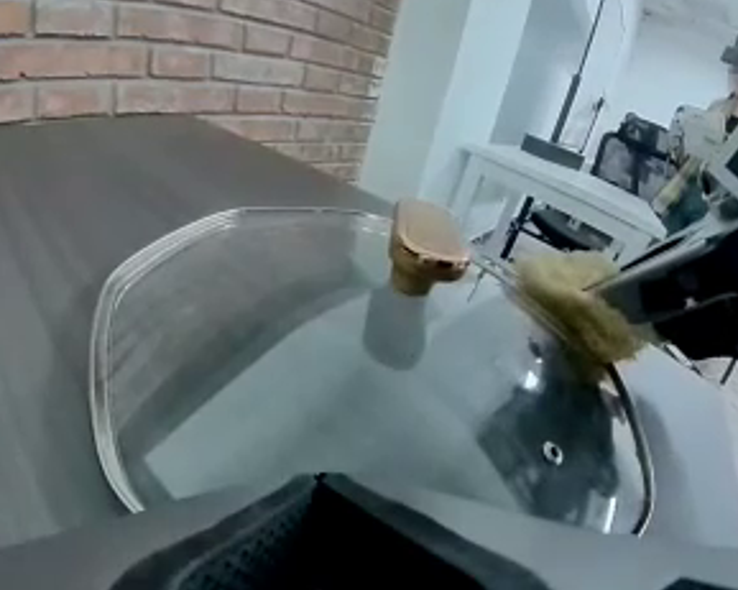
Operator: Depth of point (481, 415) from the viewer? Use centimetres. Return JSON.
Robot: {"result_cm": 17.0}
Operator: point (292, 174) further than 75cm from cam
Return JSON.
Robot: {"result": false}
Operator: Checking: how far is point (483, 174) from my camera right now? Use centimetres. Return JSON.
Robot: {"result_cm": 113.5}
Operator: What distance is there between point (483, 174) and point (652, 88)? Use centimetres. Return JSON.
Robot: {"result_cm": 393.8}
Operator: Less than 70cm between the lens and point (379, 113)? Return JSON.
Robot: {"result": false}
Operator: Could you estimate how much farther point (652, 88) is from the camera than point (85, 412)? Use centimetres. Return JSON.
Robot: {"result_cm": 326.1}
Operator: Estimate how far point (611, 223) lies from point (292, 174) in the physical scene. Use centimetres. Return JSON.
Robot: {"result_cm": 91.6}
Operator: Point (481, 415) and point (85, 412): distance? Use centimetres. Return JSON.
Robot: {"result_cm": 16.8}
